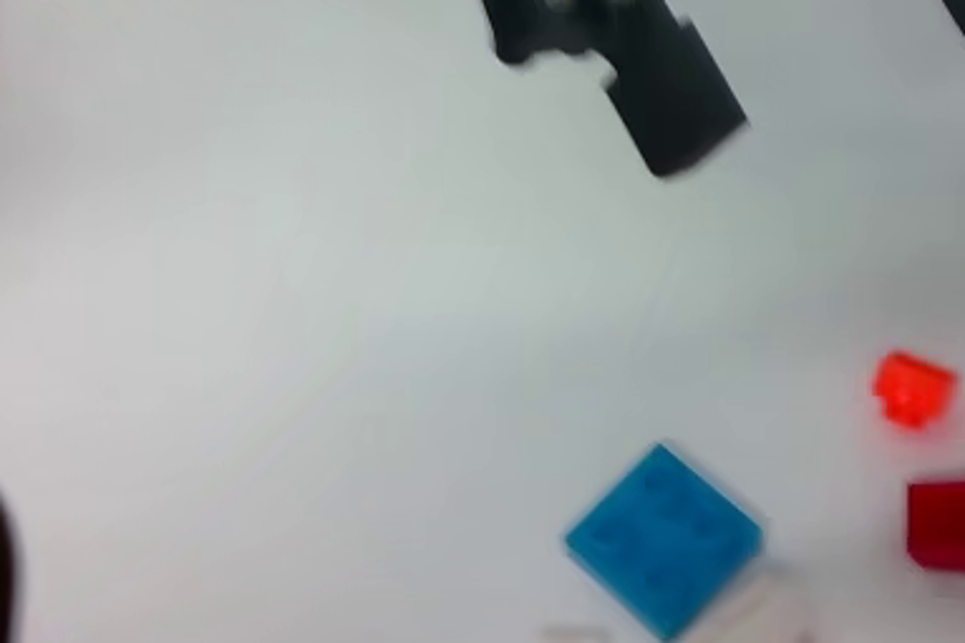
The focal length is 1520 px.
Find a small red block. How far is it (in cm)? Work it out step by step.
Pixel: (913, 387)
Endpoints: (874, 377), (945, 405)
Apparent span = √((945 − 874)² + (405 − 377)²) = 76 px
Physical span ≈ 1.6 cm
Distance = focal length × physical span / apparent span = 1520 × 1.6 / 76 = 32.0 cm
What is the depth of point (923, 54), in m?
0.411
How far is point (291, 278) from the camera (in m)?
0.399
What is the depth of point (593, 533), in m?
0.333
